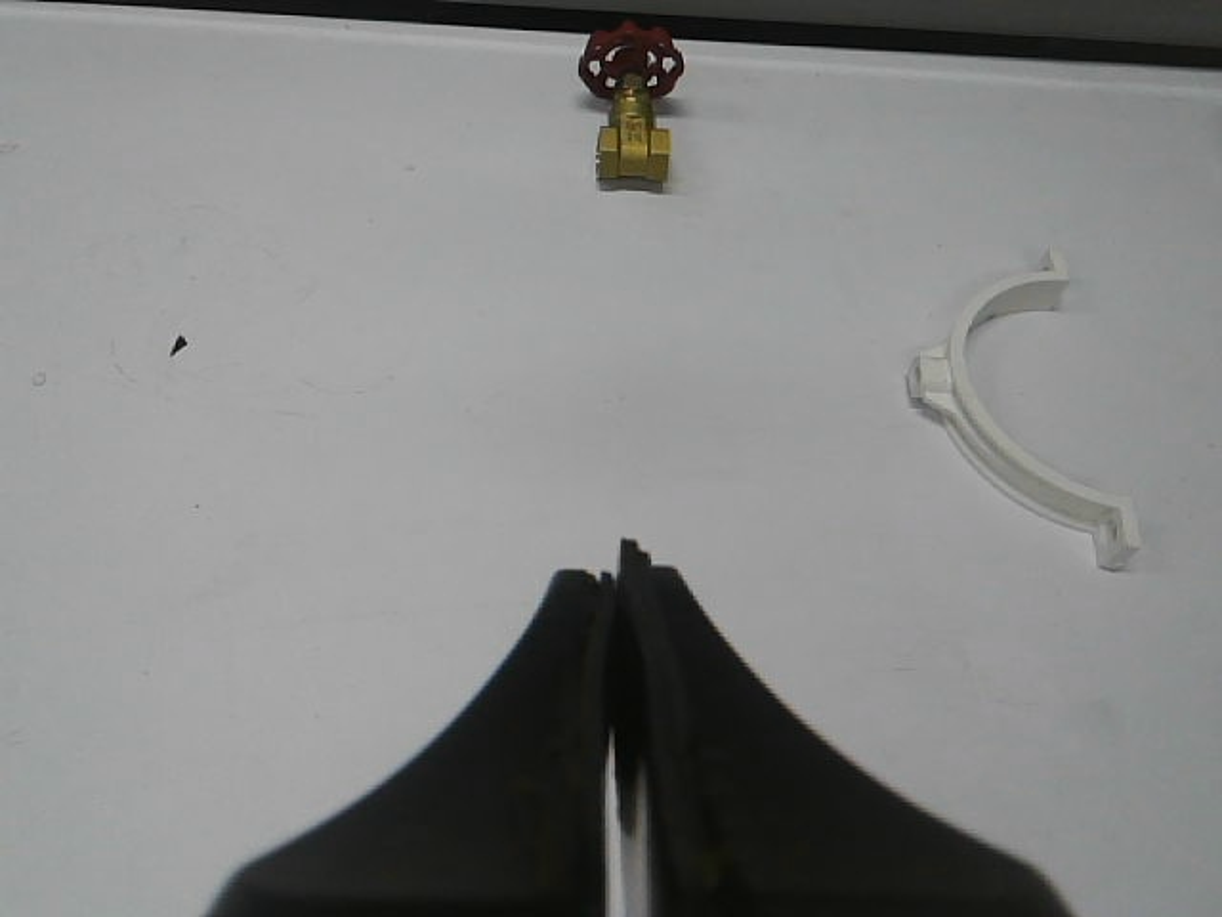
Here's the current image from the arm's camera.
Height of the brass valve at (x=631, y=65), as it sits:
1.6 inches
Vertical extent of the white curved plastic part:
0.6 inches
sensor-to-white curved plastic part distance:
15.2 inches
